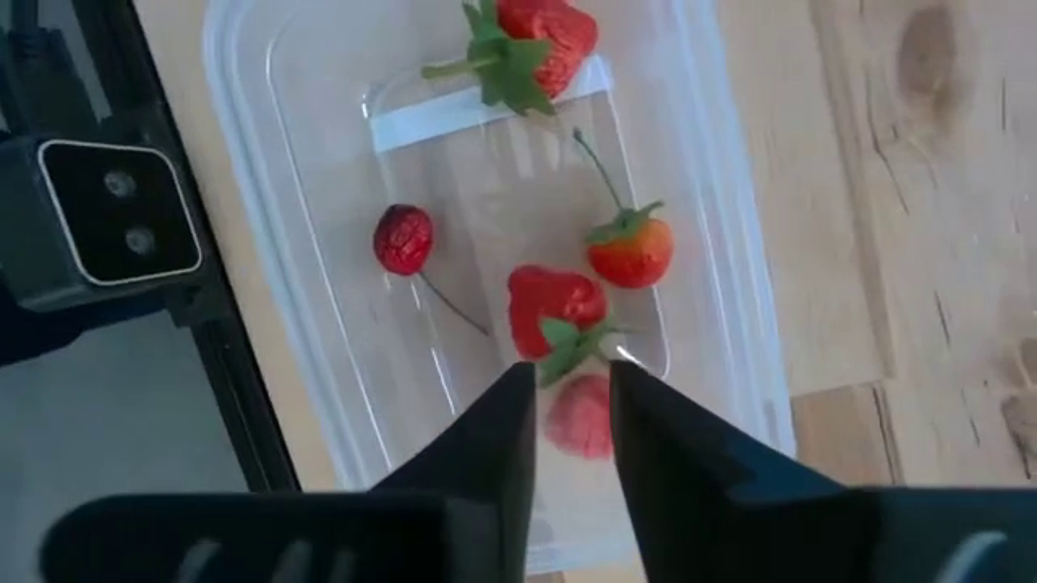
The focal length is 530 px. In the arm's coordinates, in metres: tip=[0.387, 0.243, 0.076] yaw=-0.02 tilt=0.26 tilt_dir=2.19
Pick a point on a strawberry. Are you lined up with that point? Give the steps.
Strawberry: at (556, 308)
Spot straight below the gripper: (592, 324)
Gap right in the image ≈ -0.011 m
Gap up in the image ≈ 0.006 m
Image right, in the arm's axes = (cos(yaw), sin(yaw)) = (cos(-0.02), sin(-0.02)) = (1.000, -0.020)
Image up, in the arm's axes = (-sin(yaw), cos(yaw)) = (0.020, 1.000)
Move = gap right * image right + gap up * image up = -0.011 * (1.000, -0.020) + 0.006 * (0.020, 1.000) = (-0.011, 0.006) m
New position = tip + move = (0.387, 0.243) + (-0.011, 0.006) = (0.376, 0.249) m
Distance to move = sqrt((-0.011)^2 + 0.006^2) = 0.013 m
Lined up (within 0.02 m)? 0.013 < 0.02, so yes
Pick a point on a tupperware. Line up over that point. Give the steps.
Tupperware: at (243, 97)
Spot straight below the gripper: (592, 324)
Gap right in the image ≈ -0.130 m
Gap up in the image ≈ 0.076 m
Image right, in the arm's axes = (cos(yaw), sin(yaw)) = (cos(-0.02), sin(-0.02)) = (1.000, -0.020)
Image up, in the arm's axes = (-sin(yaw), cos(yaw)) = (0.020, 1.000)
Move = gap right * image right + gap up * image up = -0.130 * (1.000, -0.020) + 0.076 * (0.020, 1.000) = (-0.128, 0.079) m
New position = tip + move = (0.387, 0.243) + (-0.128, 0.079) = (0.259, 0.322) m
Distance to move = sqrt((-0.128)^2 + 0.079^2) = 0.150 m
Lined up before moving (within 0.02 m)? 0.150 >= 0.02, so no
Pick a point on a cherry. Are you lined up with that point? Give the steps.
Cherry: at (405, 238)
Spot straight below the gripper: (592, 324)
Gap right in the image ≈ -0.063 m
Gap up in the image ≈ 0.027 m
Image right, in the arm's axes = (cos(yaw), sin(yaw)) = (cos(-0.02), sin(-0.02)) = (1.000, -0.020)
Image up, in the arm's axes = (-sin(yaw), cos(yaw)) = (0.020, 1.000)
Move = gap right * image right + gap up * image up = -0.063 * (1.000, -0.020) + 0.027 * (0.020, 1.000) = (-0.062, 0.028) m
New position = tip + move = (0.387, 0.243) + (-0.062, 0.028) = (0.325, 0.271) m
Distance to move = sqrt((-0.062)^2 + 0.028^2) = 0.068 m
Lined up (within 0.02 m)? 0.068 >= 0.02, so no
